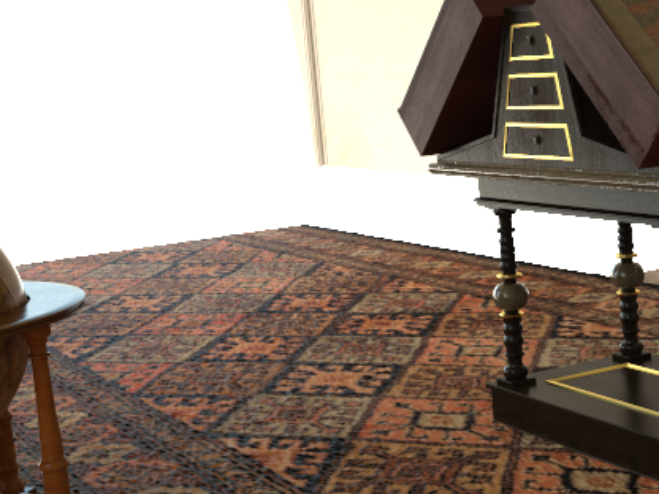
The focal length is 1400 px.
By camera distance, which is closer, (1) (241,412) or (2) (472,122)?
(2) (472,122)

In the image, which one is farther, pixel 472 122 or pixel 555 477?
pixel 472 122

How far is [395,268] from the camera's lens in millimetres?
10862

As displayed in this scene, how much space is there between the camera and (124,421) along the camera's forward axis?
6.83 m

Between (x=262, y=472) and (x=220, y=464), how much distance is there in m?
0.27

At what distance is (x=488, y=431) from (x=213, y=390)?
184cm

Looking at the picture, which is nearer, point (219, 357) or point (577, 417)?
point (577, 417)

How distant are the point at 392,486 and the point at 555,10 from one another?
75.0 inches

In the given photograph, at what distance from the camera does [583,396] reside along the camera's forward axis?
19.0 ft

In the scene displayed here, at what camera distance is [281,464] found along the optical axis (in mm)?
5852

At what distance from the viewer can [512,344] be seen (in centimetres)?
608

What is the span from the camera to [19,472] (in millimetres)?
6135

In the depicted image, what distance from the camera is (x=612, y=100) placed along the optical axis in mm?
4757

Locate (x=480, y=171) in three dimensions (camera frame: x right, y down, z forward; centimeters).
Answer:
(62, -31, 573)

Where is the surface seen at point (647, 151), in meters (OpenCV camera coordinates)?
(1.05, -0.32, 4.62)

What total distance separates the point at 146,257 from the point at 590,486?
8152 millimetres

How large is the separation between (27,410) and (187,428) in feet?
3.59

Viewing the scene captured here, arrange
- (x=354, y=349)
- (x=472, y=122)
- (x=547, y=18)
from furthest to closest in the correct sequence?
(x=354, y=349) > (x=472, y=122) > (x=547, y=18)

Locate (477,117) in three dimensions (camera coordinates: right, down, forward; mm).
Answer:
(630, -547, 5973)

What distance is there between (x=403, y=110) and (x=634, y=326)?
146 cm

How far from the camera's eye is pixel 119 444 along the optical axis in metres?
6.44

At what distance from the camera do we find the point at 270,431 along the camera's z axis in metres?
6.40

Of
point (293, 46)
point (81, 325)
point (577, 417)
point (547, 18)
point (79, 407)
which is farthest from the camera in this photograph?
point (293, 46)
